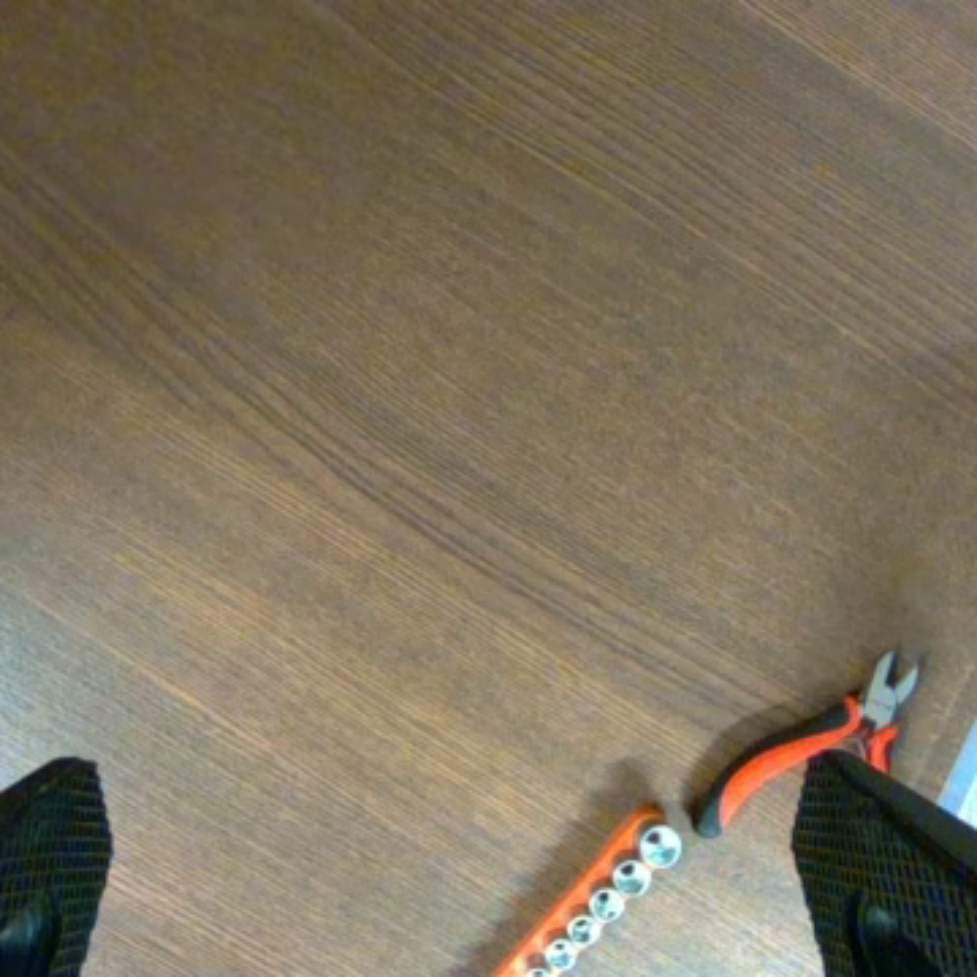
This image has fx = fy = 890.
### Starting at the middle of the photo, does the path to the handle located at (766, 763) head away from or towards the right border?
Towards

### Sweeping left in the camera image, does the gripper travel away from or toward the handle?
Away from

